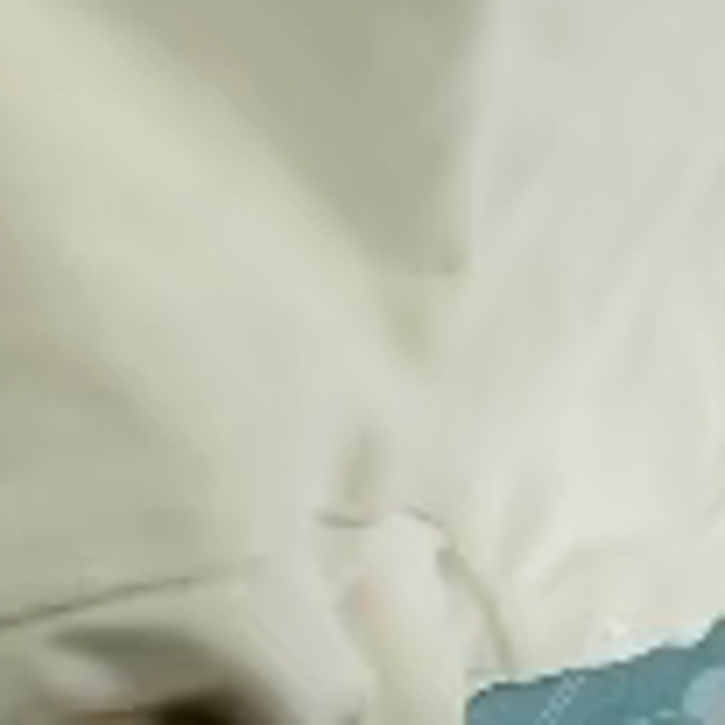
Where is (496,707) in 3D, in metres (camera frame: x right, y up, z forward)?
(0.024, -0.063, 0.308)

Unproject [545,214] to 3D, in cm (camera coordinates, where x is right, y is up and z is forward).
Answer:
(2.5, 2.0, 24.2)

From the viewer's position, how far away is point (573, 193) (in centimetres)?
24.7

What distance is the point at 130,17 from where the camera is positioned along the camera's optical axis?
16.5 cm

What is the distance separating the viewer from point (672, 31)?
0.819 ft

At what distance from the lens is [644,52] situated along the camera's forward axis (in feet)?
0.804

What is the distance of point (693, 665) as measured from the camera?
38.6 centimetres

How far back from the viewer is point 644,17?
9.48 inches

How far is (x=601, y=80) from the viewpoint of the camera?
239mm

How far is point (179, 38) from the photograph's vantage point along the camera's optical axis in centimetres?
17.2

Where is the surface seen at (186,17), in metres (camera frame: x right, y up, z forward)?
(-0.018, 0.034, 0.172)

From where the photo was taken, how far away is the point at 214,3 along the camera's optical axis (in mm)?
174
